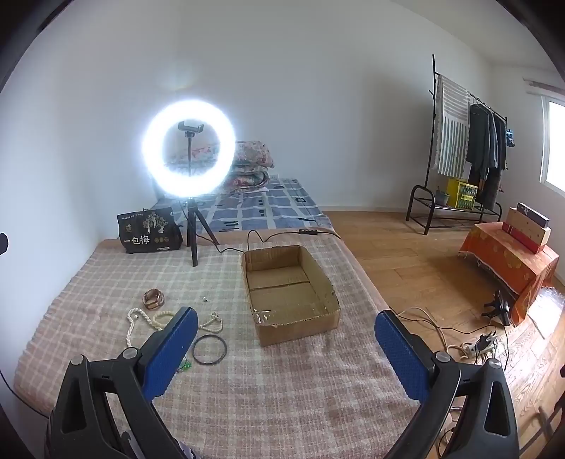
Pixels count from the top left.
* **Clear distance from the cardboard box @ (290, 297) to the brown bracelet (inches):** 8.3
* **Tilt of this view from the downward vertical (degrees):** 66
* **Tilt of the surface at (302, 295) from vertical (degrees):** 89
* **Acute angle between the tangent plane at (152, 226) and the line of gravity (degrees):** 12
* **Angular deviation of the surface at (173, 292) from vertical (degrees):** 90
